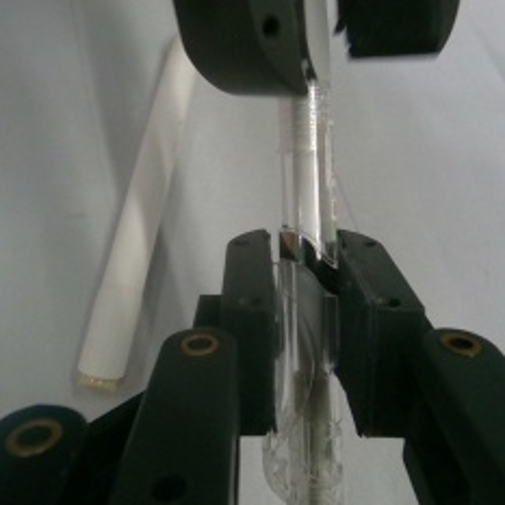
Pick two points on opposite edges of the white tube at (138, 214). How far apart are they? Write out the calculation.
Actual size ≈ 1.2 cm
Opposite edges: (123, 210), (161, 220)
Size in pixels = √((161 - 123)² + (220 - 210)²) = 39 px
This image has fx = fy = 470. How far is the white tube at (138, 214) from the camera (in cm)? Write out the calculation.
Depth = focal length · actual size / size in pixels = 470 · 1.2 / 39 = 14.5 cm
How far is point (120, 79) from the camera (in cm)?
18.6
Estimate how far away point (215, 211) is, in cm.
17.2
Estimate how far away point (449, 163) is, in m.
0.221
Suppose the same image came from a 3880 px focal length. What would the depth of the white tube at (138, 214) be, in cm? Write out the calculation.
Depth = focal length · actual size / size in pixels = 3880 · 1.2 / 39 = 119.4 cm
